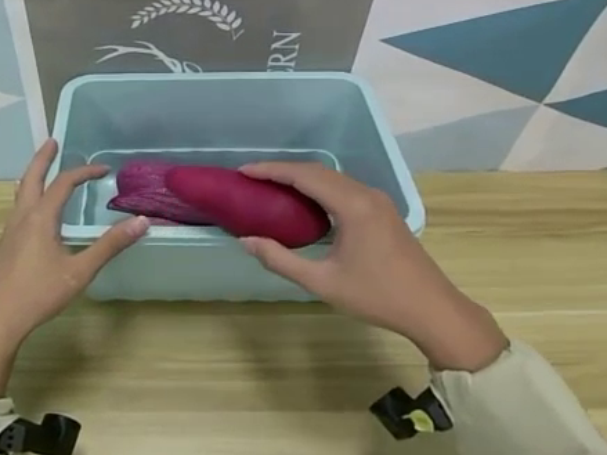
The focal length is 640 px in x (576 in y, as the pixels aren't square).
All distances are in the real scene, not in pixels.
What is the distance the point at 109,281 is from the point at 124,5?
0.892 feet

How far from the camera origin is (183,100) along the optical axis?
0.612 m

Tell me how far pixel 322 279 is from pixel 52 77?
0.344 meters

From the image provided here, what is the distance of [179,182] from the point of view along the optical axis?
1.440ft

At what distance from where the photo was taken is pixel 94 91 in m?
0.574

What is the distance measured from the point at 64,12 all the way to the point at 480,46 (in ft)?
1.227

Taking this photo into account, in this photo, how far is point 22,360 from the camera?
1.736 ft

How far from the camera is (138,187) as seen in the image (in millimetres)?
595

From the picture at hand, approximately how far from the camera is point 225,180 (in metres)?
0.440

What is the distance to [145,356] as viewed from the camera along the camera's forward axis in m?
0.552

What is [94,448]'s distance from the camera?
494 millimetres

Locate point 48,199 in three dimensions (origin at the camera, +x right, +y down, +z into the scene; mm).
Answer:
(-181, -18, 442)

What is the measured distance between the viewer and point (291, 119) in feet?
2.128

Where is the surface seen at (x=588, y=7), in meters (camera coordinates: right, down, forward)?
(0.233, -0.206, 0.583)

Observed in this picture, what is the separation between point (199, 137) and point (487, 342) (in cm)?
36.5

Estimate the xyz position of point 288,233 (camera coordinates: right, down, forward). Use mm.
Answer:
(-10, 4, 439)

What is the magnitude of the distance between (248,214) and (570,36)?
14.23 inches
